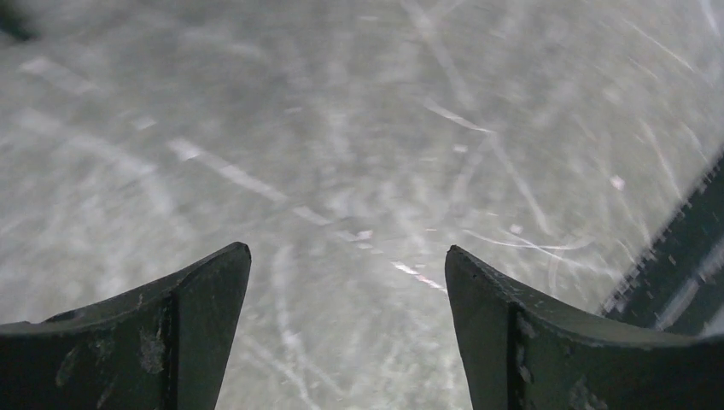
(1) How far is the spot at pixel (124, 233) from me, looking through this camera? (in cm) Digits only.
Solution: 30.5
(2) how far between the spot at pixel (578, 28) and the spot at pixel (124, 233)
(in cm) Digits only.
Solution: 42.0
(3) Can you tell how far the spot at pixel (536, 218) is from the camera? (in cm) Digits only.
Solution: 34.5
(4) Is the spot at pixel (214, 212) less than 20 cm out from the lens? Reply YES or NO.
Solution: NO
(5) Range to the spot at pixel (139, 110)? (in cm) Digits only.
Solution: 28.5
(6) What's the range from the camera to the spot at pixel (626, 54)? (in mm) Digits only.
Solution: 319
